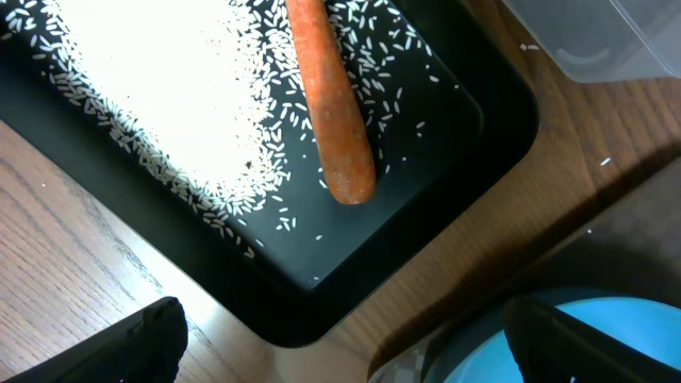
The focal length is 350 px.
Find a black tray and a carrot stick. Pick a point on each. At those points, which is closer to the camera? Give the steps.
Black tray: pixel (261, 288), depth ≈ 21.2 cm
Carrot stick: pixel (338, 129), depth ≈ 17.9 cm
Comparison: 17.9 < 21.2
Answer: carrot stick
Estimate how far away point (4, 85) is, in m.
0.175
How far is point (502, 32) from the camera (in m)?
0.197
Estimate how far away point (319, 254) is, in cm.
21.7
